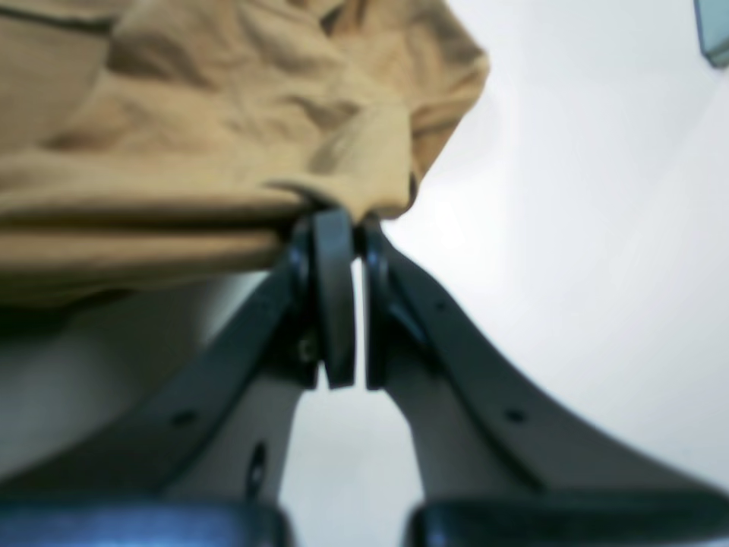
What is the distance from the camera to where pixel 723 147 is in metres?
0.336

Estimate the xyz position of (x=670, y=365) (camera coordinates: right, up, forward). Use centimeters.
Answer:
(20.1, -6.0, 27.8)

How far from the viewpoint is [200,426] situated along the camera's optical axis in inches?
2.12

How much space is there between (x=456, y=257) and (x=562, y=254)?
0.076 m

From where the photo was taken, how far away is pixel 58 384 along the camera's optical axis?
0.597 feet

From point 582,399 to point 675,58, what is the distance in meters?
0.290

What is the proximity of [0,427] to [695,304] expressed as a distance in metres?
0.409

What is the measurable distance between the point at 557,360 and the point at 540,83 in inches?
7.54

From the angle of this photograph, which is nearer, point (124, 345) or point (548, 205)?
point (124, 345)

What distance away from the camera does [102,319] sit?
0.192 metres

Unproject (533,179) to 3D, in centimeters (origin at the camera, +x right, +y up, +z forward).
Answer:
(11.1, 6.2, 27.8)

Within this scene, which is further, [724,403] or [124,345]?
[724,403]

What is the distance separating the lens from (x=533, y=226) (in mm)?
271

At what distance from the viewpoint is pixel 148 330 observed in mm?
195

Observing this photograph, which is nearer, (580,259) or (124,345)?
(124,345)

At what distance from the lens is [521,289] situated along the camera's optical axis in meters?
0.259

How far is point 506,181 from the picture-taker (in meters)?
0.272

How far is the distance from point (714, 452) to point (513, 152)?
0.235m

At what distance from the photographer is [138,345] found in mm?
193

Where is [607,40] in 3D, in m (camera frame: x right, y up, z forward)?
(0.186, 0.179, 0.323)

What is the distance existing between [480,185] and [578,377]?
13.2 cm
